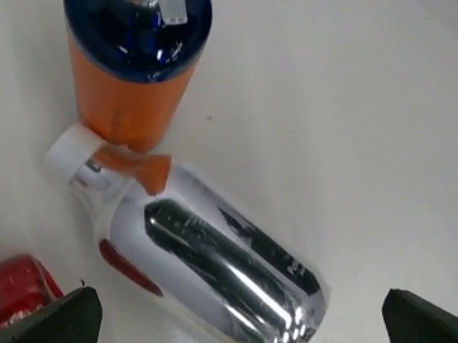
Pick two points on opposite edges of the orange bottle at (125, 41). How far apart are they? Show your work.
Real span ≈ 5.0 cm
Opposite edges: (70, 41), (205, 41)
Span in pixels = 205 - 70 = 135 px
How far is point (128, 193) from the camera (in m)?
0.251
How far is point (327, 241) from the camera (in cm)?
34.4
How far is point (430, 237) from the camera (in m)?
0.369
